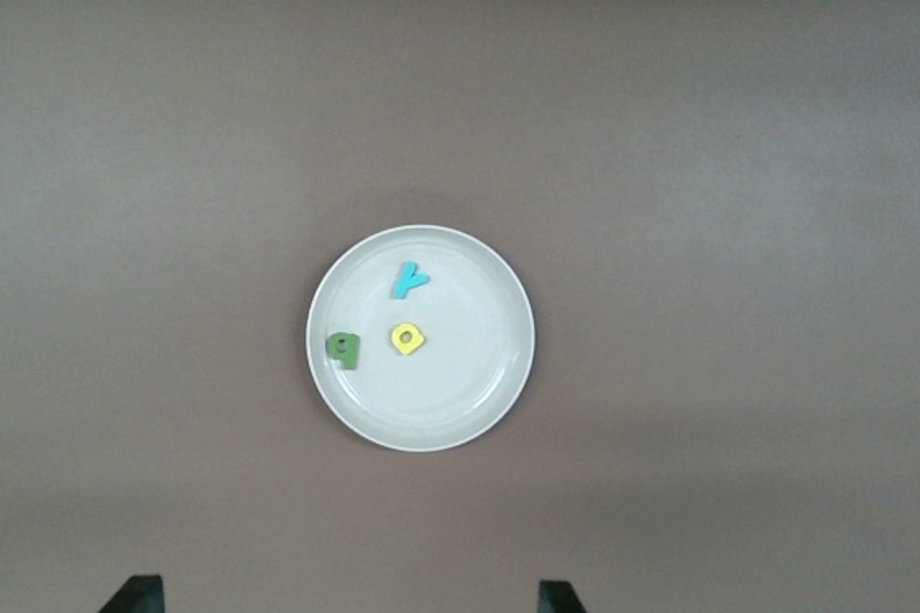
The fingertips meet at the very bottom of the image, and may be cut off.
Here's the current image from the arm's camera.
**What's the forward offset of the beige plate located at (480,377) from the fingertips along the tool axis?**
414 mm

**side-to-side offset of the beige plate located at (480,377) from fingertips**
right by 89 mm

